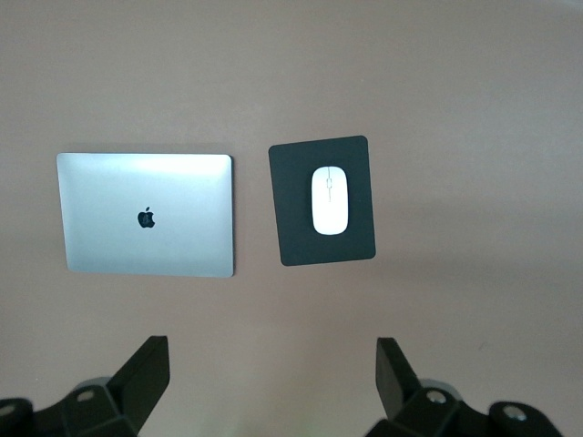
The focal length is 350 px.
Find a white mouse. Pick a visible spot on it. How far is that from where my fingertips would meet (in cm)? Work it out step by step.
Where the fingertips would meet: pixel (272, 355), depth ~ 16.4 cm
White mouse: pixel (329, 179), depth ~ 57.2 cm
Ahead = object depth - fingertip depth = 57.2 - 16.4 = 40.8 cm
Right of the fingertips ~ 6.7 cm
Down from the fingertips ~ -13.1 cm
Total distance = sqrt(ahead**2 + right**2 + down**2) = sqrt(40.8**2 + 6.7**2 + (-13.1)**2) = 43.4 cm
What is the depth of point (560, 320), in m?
0.612
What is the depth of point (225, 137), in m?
0.590
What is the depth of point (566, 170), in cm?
57.1
